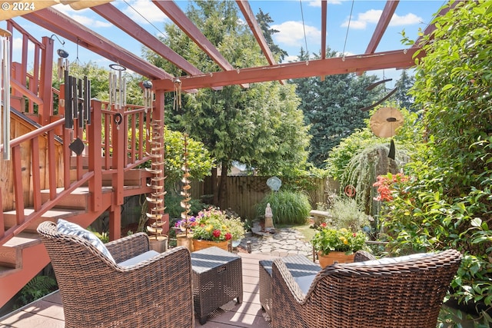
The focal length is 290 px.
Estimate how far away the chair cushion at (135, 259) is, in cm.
211.1
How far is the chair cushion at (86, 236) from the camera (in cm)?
167.0
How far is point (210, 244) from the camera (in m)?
3.12
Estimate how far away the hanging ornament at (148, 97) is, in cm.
332.8
